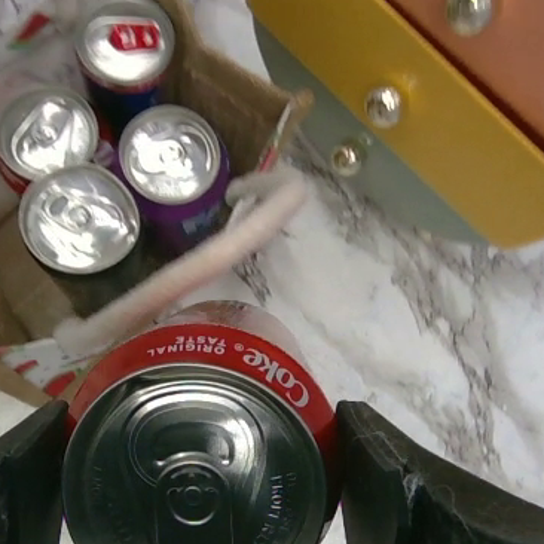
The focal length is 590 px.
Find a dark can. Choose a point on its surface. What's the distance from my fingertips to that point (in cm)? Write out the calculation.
Where the fingertips would meet: pixel (206, 410), depth ~ 14.9 cm
Dark can: pixel (127, 34), depth ~ 30.0 cm
Ahead = object depth - fingertip depth = 30.0 - 14.9 = 15.1 cm
Right of the fingertips ~ -4.8 cm
Down from the fingertips ~ -17.5 cm
Straight-line distance = sqrt(ahead**2 + right**2 + down**2) = sqrt(15.1**2 + (-4.8)**2 + (-17.5)**2) = 23.6 cm
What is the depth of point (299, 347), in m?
0.430
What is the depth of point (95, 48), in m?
0.298
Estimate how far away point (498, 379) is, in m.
0.444
